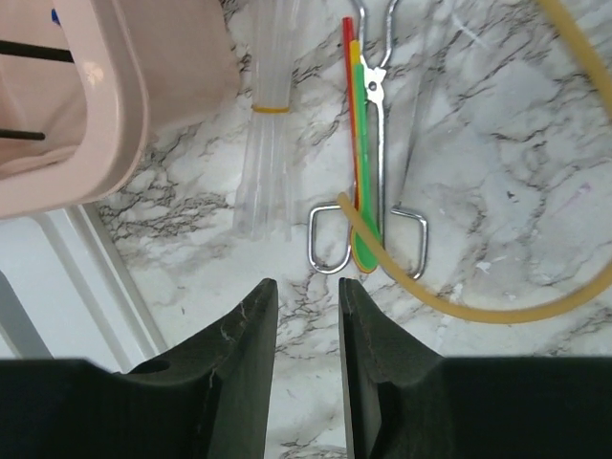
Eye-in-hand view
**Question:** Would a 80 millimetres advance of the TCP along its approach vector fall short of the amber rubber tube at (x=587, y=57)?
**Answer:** yep

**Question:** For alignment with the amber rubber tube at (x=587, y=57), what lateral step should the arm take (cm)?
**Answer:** right by 13.6

